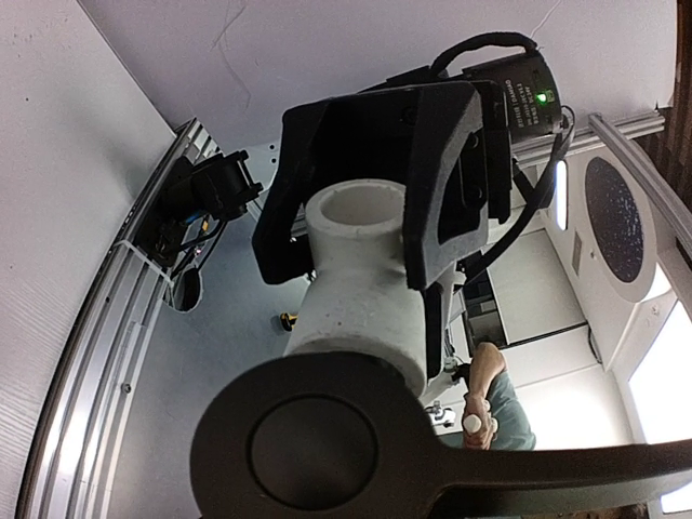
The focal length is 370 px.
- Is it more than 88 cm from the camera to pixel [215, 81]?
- no
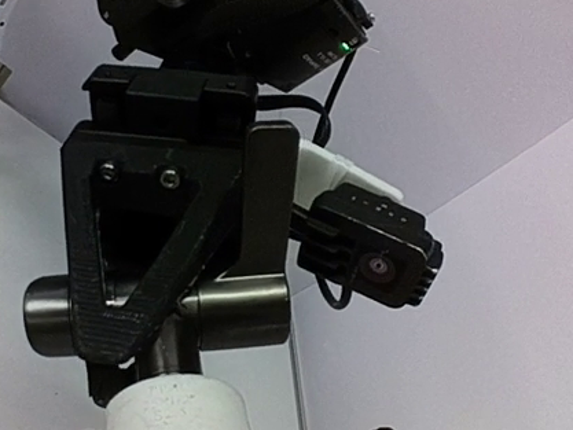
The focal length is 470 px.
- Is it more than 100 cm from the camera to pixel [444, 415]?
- no
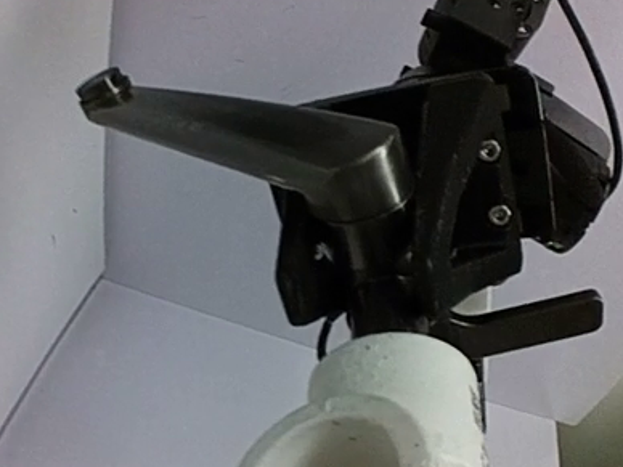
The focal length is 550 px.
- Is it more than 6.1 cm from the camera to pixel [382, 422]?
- yes
